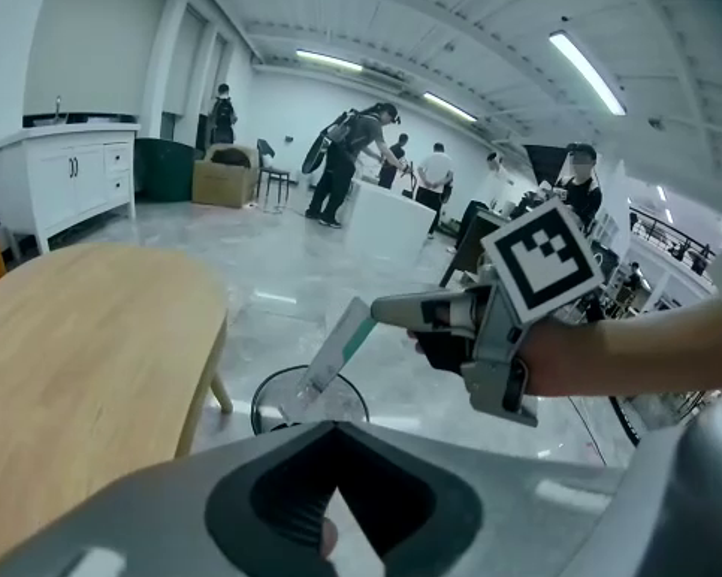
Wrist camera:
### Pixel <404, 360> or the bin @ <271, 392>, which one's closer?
The bin @ <271, 392>

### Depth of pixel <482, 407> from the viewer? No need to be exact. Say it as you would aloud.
Seventeen centimetres

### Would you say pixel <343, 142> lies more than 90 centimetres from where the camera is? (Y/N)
Y

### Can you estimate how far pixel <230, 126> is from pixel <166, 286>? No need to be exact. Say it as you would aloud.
Three hundred eighty-nine centimetres

